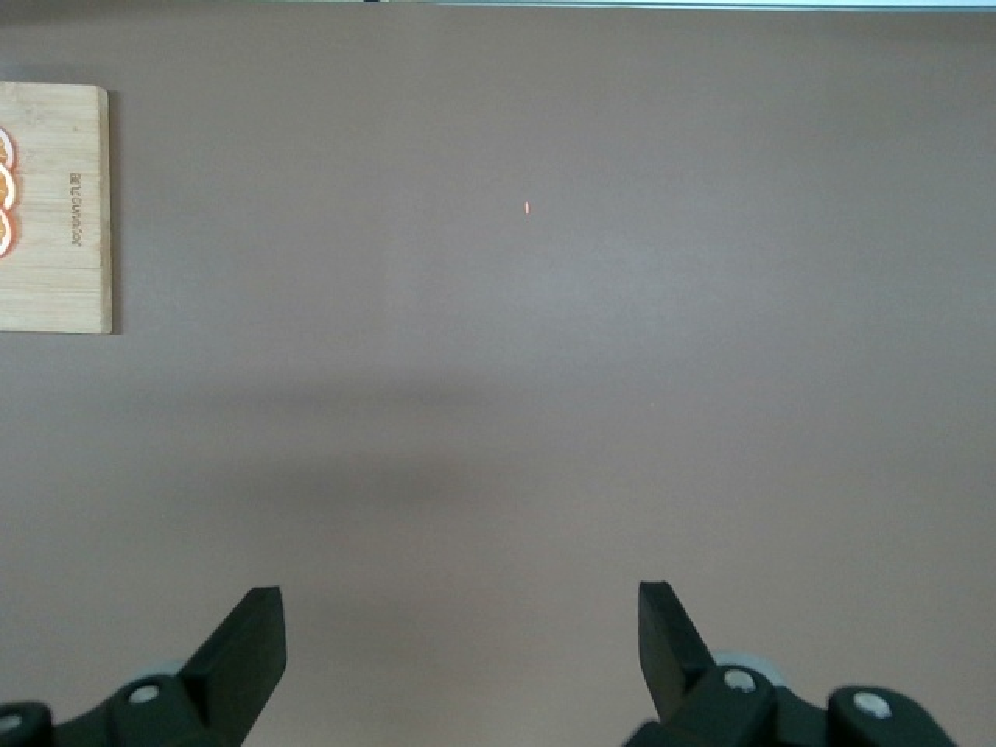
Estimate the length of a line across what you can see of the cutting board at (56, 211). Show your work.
Actual size ≈ 23.7 cm
Edges: (56, 84), (56, 330)
Apparent size = 330 − 84 = 246 px
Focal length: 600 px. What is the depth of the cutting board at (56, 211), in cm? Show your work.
Distance from the camera = focal length × actual size / apparent size = 600 × 23.7 / 246 = 57.8 cm
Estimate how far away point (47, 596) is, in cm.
63.1
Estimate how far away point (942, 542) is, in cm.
61.0
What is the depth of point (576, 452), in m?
0.609
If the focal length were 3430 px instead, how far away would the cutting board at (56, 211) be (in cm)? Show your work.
Distance from the camera = focal length × actual size / apparent size = 3430 × 23.7 / 246 = 330.5 cm
